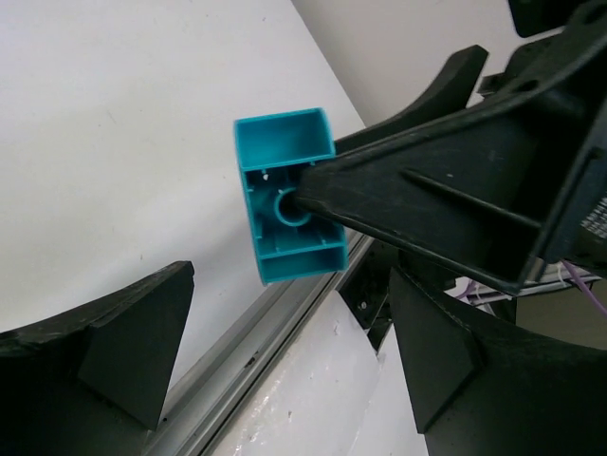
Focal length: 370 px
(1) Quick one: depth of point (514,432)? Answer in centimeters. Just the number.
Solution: 6.4
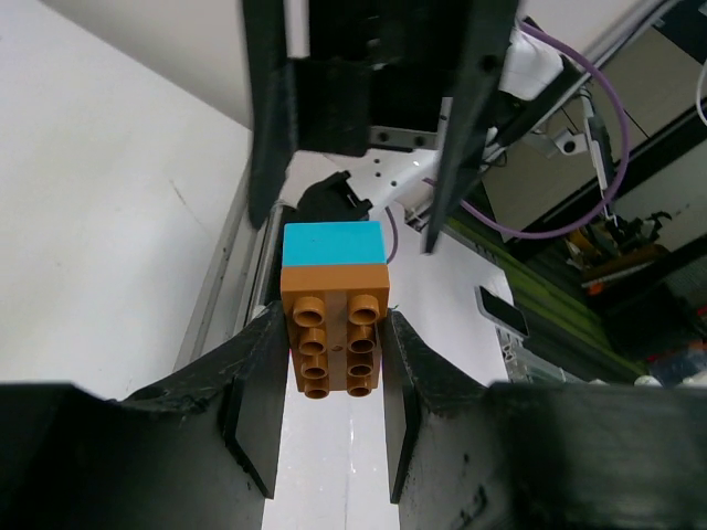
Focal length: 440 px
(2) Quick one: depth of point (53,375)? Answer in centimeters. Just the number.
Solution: 36.4
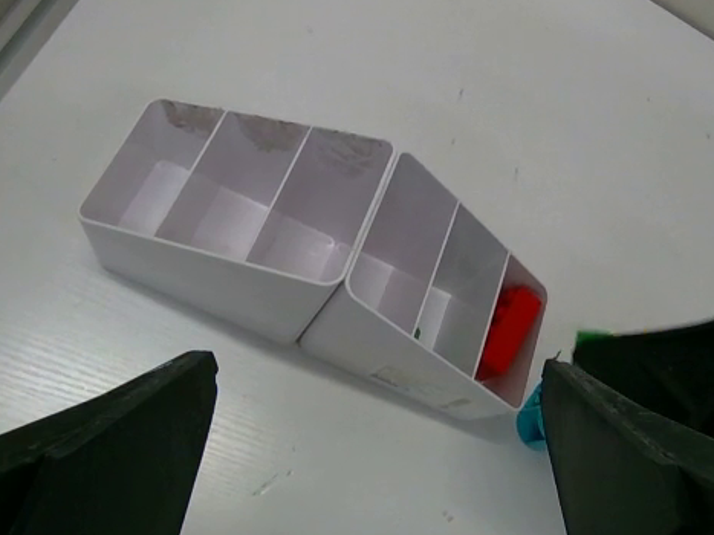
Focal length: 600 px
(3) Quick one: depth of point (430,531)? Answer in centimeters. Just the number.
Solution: 40.0
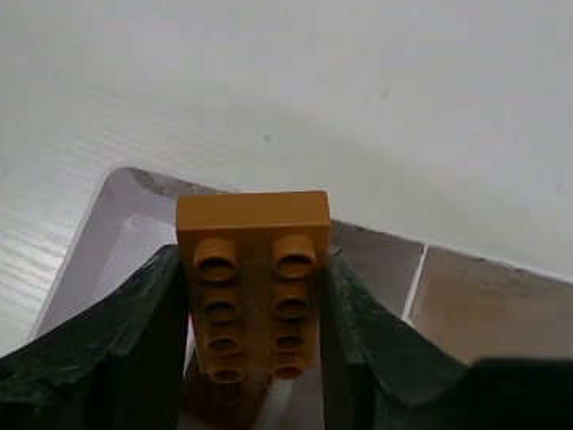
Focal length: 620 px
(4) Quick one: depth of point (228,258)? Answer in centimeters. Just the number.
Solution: 12.8
